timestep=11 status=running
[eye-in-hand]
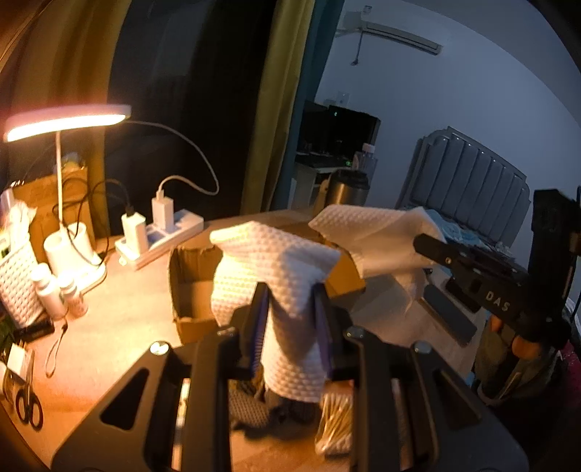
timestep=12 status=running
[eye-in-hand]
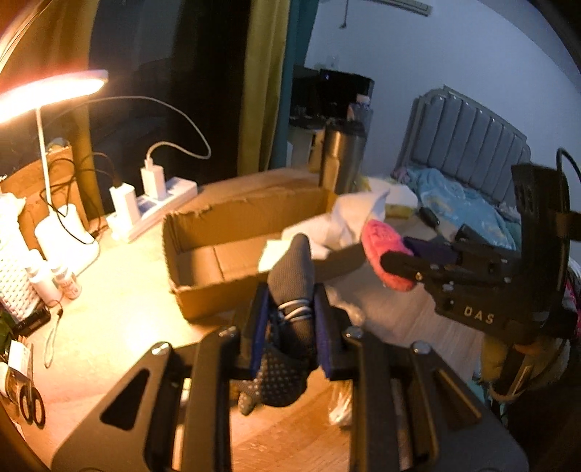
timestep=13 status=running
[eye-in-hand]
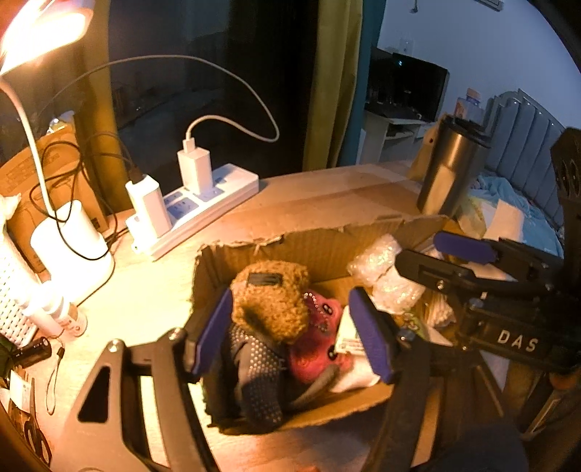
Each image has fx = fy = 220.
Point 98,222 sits two hundred thirty-one millimetres from the camera.
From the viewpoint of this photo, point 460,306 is seventy-six millimetres away.
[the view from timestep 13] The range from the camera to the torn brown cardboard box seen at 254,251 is one hundred sixty-nine millimetres.
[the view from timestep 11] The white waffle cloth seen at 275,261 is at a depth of one hundred twenty-one millimetres.
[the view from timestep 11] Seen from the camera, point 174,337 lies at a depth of two hundred thirty-six millimetres.
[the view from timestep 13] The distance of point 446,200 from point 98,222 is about five hundred ten millimetres.
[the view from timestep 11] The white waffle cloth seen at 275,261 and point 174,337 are two hundred fifteen millimetres apart.
